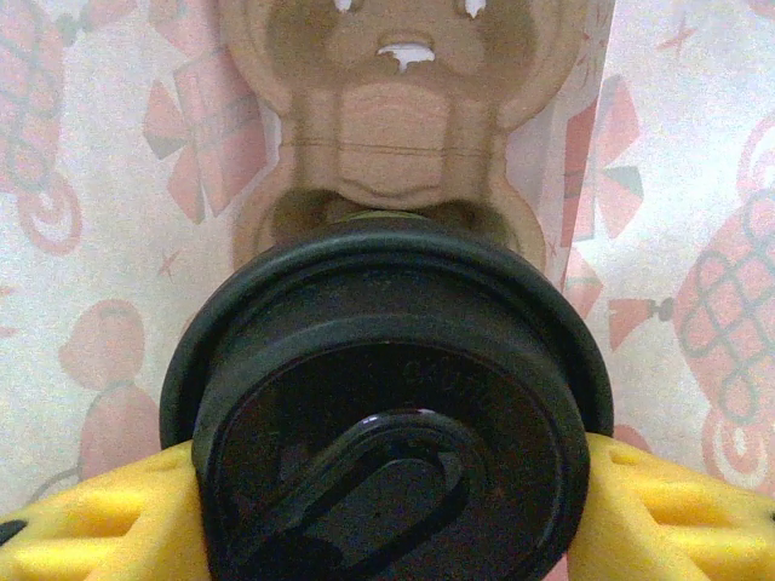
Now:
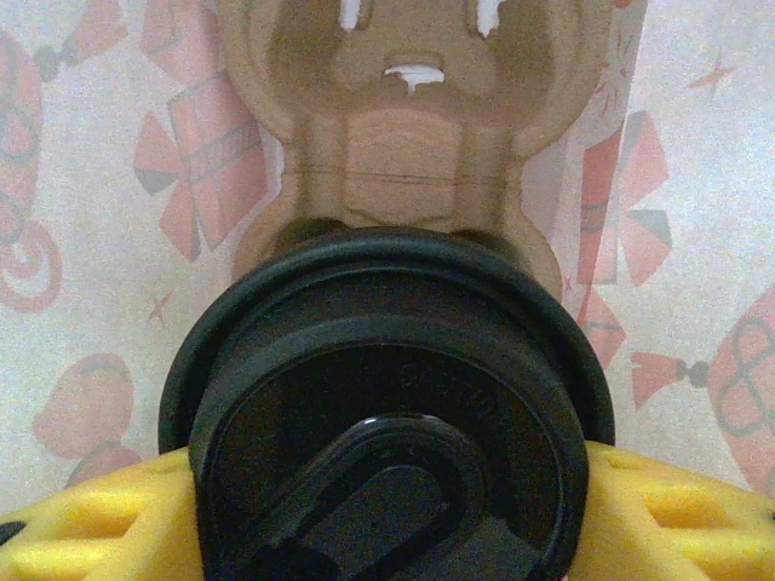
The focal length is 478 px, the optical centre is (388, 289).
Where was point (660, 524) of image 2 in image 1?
on the gripper
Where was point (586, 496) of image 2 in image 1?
on the gripper
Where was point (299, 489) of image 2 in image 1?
moved
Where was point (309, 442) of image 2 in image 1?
moved
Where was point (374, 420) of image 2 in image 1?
moved
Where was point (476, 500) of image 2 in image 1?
moved
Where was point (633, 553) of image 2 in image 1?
on the gripper
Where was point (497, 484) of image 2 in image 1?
moved
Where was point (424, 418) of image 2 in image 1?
moved
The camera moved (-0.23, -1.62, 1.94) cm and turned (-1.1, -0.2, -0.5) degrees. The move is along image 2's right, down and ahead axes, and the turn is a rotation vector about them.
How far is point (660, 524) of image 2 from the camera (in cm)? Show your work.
In image 1: it moves with the camera, so can't triangulate
Depth by eye ≈ 6.2 cm
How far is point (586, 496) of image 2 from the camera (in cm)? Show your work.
In image 1: it moves with the camera, so can't triangulate
Depth by eye ≈ 8.2 cm
